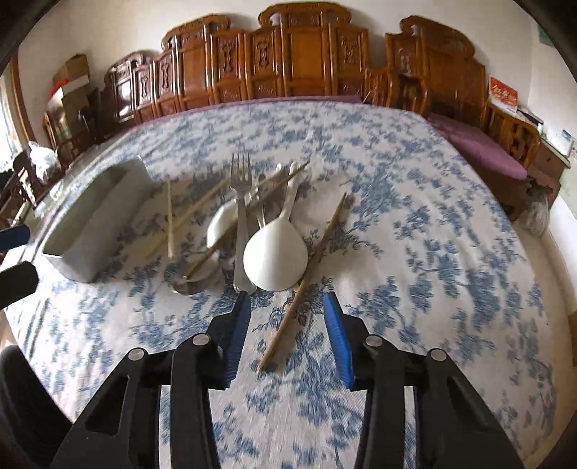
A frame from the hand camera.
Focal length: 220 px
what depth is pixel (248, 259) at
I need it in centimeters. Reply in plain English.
In camera coordinates, pixel (248, 259) has a depth of 18.9 cm.
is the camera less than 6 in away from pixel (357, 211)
No
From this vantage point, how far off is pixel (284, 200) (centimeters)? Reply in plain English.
From where the picture was taken, pixel (284, 200) is about 25.6 cm away.
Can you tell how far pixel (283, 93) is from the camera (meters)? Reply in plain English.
From the viewpoint of this photo, pixel (283, 93) is 1.057 m away.
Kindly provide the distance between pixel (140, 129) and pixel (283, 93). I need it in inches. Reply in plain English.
The vector from pixel (140, 129) to pixel (283, 93) has a length of 31.8 in.
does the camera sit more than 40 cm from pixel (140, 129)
Yes
